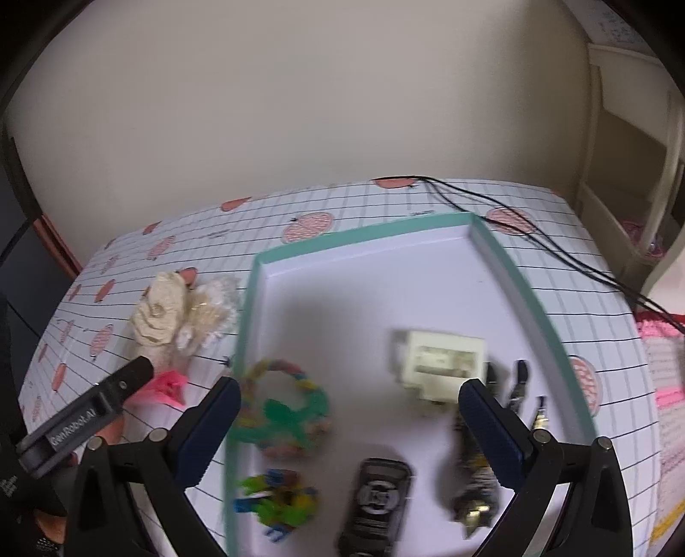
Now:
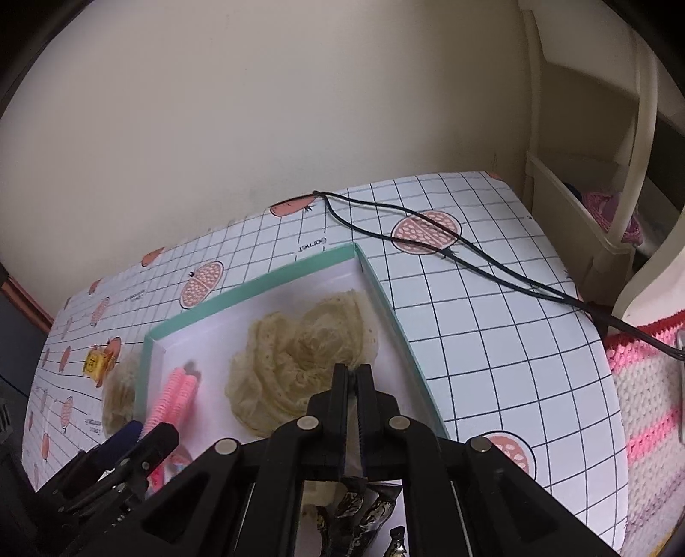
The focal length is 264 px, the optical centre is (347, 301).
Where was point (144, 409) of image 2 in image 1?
[248, 322]
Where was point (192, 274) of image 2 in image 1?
[294, 220]
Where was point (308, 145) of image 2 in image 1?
[411, 137]
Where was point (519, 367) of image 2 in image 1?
[583, 317]
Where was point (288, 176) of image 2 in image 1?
[388, 159]
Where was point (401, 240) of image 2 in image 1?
[495, 222]
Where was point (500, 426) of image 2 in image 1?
[575, 353]
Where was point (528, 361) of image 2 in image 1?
[588, 314]
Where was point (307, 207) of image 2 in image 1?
[411, 185]
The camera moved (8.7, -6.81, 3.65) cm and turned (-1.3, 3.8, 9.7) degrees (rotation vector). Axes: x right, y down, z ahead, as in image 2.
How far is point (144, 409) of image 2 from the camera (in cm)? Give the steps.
Same point in image 1: (248, 322)
Lens distortion: too large to triangulate
Depth by eye: about 16.7 cm
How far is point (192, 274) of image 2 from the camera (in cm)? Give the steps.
Same point in image 1: (294, 220)
Lens distortion: too large to triangulate
Depth by eye: about 29.7 cm
